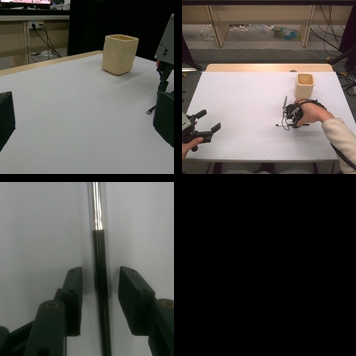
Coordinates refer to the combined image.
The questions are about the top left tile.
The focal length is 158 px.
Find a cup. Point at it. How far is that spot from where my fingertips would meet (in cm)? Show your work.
Where the fingertips would meet: at (85, 97), depth ≈ 11.4 cm
Cup: at (119, 54), depth ≈ 46.5 cm
Forward = object depth − fingertip depth = 46.5 − 11.4 = 35.1 cm
Right of the fingertips ≈ 13.1 cm
Down from the fingertips ≈ -10.3 cm
Total distance = √(forward² + right² + down²) = √(35.1² + 13.1² + (-10.3)²) = 38.9 cm
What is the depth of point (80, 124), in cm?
29.1
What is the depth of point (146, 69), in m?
0.57
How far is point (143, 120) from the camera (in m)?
0.31
